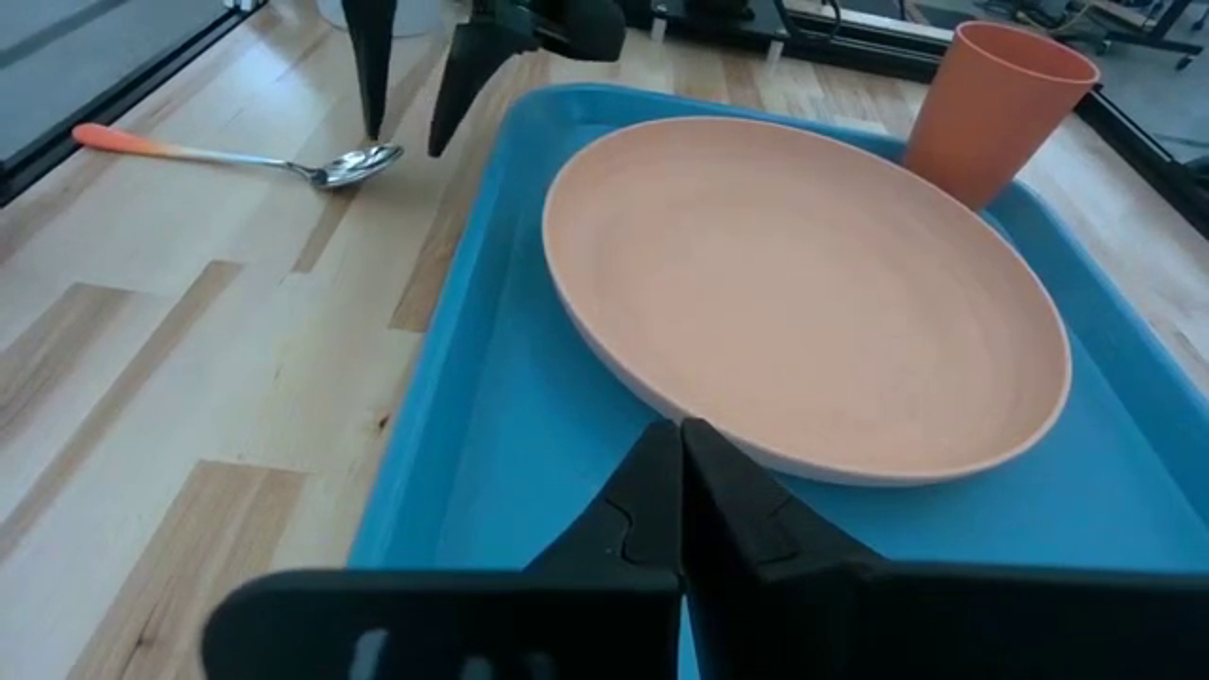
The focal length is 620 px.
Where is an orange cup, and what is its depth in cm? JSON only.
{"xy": [1013, 82], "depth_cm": 35.4}
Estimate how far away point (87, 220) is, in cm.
32.8
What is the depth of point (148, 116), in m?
0.405
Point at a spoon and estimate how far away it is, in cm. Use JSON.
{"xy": [363, 161], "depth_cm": 38.1}
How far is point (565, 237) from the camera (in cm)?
30.7
